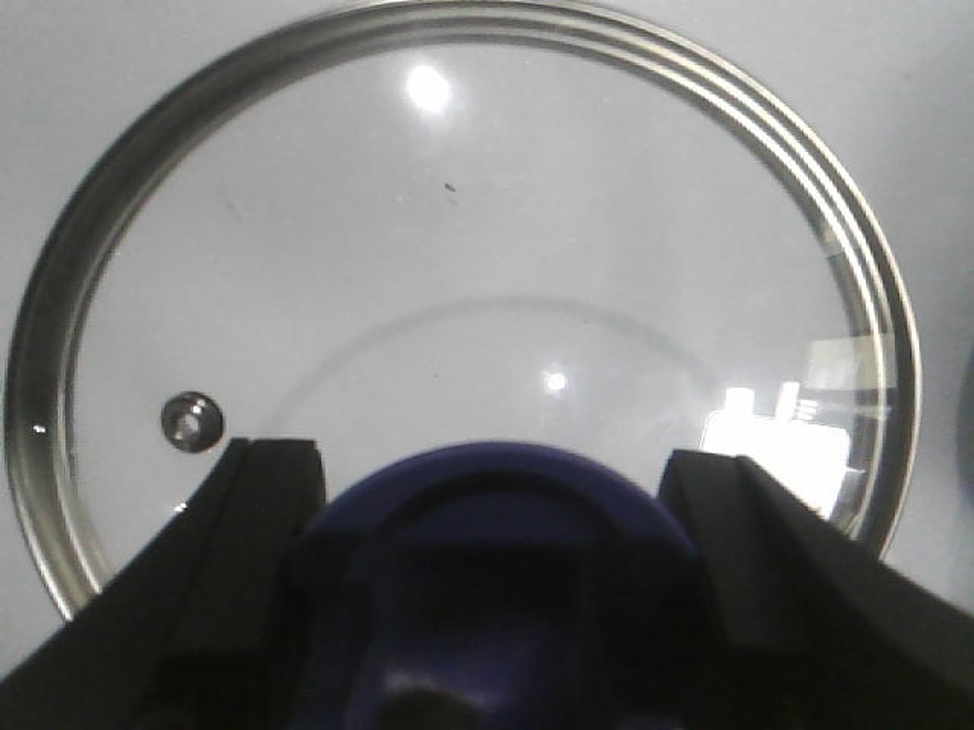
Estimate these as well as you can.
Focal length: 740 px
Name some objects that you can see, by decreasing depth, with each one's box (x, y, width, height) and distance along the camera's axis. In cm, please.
- dark round object: [160, 391, 64, 62]; 23.8 cm
- clear glass lid: [6, 0, 912, 614]; 23.0 cm

